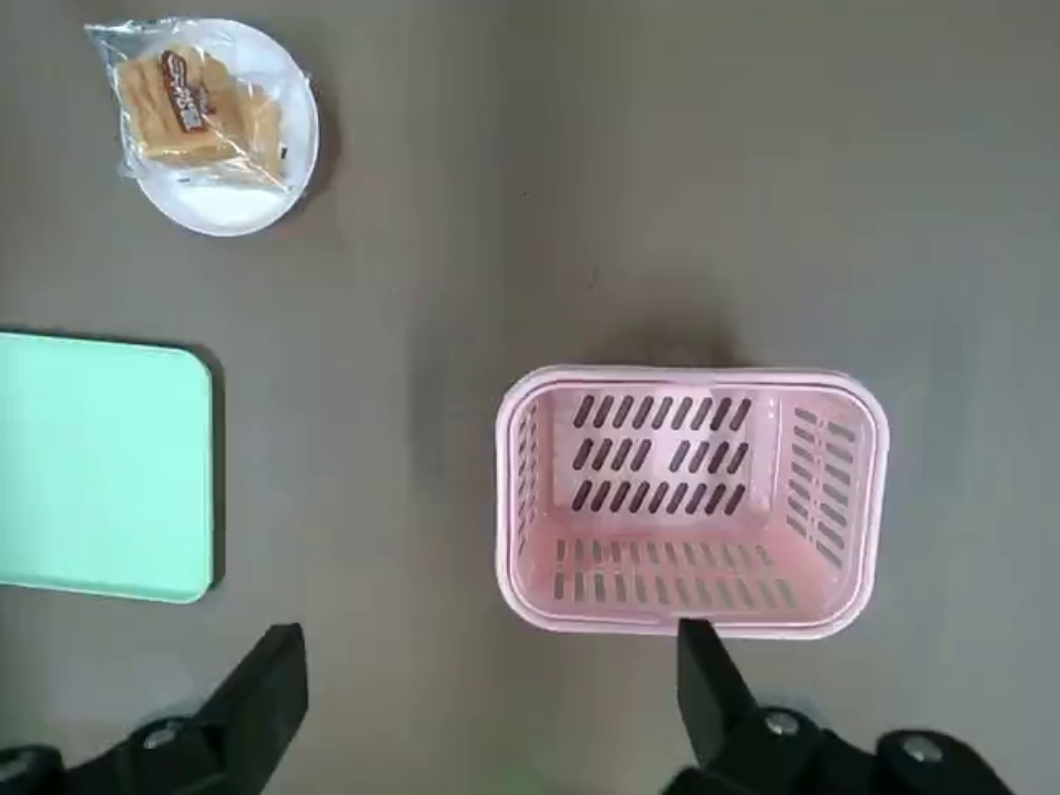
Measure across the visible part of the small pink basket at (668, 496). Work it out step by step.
Real size: about 27.3 cm
Edge pixels: (498, 495), (880, 507)
Apparent size = sqrt((880 - 498)^2 + (507 - 495)^2) = 382 px
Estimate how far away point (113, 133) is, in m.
0.60
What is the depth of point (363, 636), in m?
0.66
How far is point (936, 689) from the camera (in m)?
0.62
